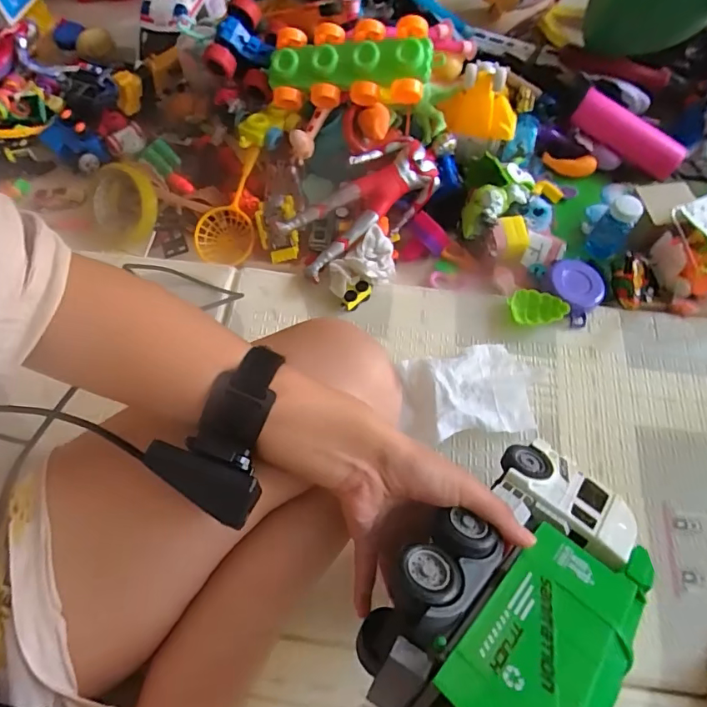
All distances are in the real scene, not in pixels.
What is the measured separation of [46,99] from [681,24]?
0.880m

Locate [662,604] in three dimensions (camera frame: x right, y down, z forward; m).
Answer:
(0.275, 0.224, 0.418)

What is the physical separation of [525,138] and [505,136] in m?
0.025

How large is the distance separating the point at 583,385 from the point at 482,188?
26.1 centimetres

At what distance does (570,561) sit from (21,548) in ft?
1.195

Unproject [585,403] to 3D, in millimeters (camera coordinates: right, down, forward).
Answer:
(248, 53, 501)

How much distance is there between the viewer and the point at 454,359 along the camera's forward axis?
0.502 m

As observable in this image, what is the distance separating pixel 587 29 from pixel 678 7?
0.376ft

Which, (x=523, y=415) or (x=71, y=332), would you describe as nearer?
(x=71, y=332)

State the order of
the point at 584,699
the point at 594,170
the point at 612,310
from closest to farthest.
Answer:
the point at 584,699
the point at 612,310
the point at 594,170

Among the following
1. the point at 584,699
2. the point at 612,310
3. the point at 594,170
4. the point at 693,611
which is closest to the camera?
the point at 584,699

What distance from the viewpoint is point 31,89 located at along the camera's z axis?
697mm

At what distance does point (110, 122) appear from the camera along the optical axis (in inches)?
25.53

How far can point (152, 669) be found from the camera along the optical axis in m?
0.339

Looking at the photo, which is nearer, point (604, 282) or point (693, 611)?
point (693, 611)

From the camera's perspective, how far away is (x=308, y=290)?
556 millimetres

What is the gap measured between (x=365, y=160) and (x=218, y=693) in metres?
0.546

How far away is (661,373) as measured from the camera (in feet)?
1.693

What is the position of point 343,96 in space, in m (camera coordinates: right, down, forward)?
(-0.011, -0.303, 0.553)

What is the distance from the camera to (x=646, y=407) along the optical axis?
0.497 meters

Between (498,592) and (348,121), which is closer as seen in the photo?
(498,592)

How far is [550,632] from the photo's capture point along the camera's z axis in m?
0.262

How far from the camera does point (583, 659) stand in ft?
0.835
